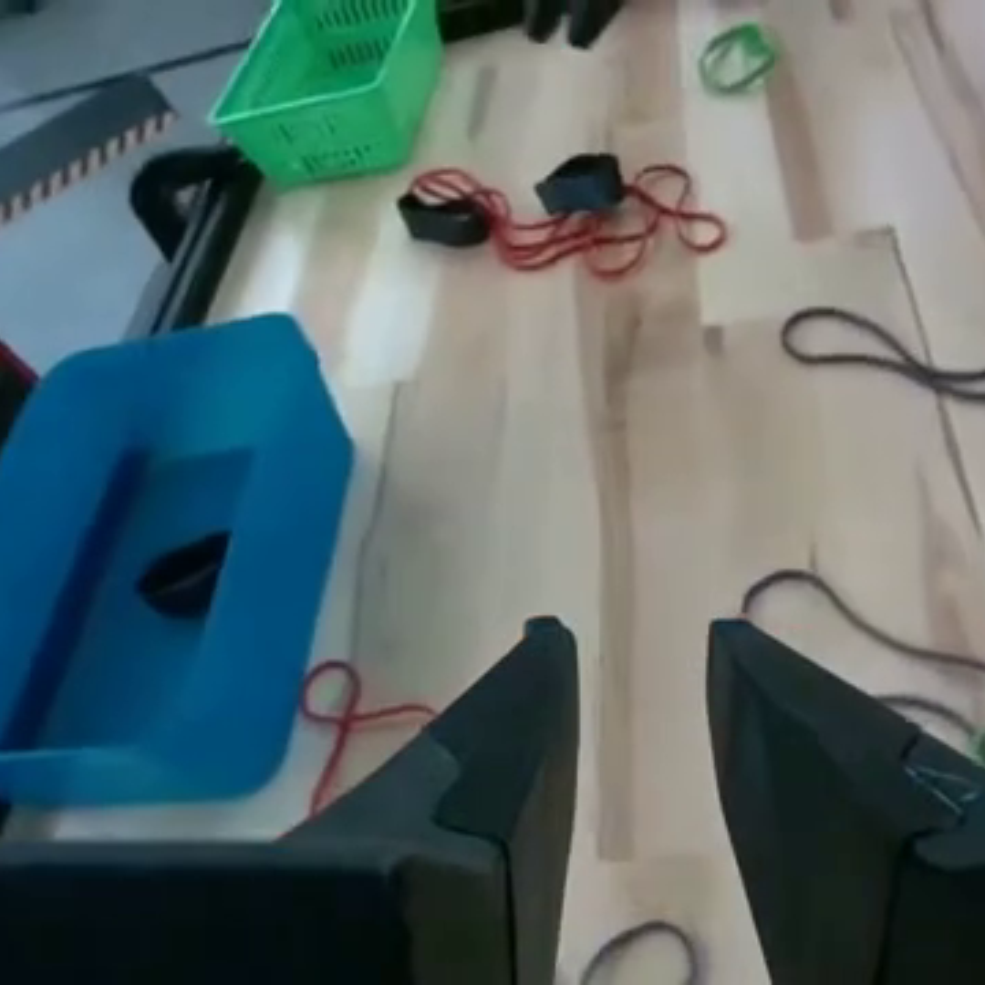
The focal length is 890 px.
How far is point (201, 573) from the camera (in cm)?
36.0
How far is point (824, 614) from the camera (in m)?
0.29
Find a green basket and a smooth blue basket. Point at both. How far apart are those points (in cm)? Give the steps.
Green basket: at (321, 108), depth: about 49.2 cm
Smooth blue basket: at (67, 699), depth: about 35.3 cm
Gap across the image: about 30.5 cm
Depth gap = 49.2 - 35.3 = 13.9 cm
Distance = sqrt(gap across the image^2 + depth gap^2) = sqrt(30.5^2 + 13.9^2) = 33.5 cm
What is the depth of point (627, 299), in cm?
40.8
